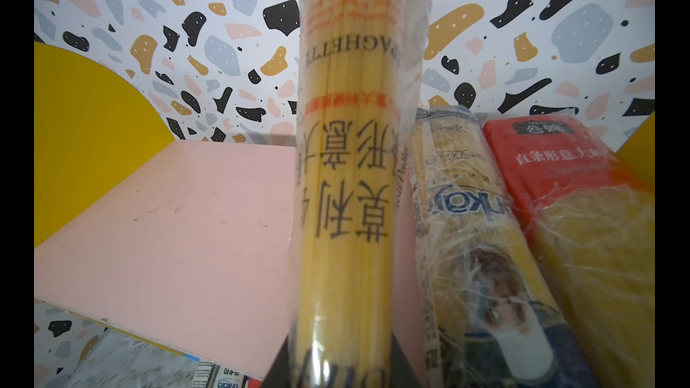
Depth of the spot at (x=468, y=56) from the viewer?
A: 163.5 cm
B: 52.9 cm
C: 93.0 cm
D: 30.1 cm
D
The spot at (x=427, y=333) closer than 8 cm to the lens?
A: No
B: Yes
A
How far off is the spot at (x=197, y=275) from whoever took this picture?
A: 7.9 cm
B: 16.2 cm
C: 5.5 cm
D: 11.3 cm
B
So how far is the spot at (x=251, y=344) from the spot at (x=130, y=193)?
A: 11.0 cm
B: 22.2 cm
B
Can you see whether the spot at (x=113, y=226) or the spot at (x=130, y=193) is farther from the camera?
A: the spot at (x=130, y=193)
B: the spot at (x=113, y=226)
A
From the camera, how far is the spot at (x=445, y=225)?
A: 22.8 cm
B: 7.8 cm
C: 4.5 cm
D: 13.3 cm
D
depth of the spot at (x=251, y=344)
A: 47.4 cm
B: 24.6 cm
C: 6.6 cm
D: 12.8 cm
D
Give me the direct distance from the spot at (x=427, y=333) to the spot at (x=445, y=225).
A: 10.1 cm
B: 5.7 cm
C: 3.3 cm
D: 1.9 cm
B
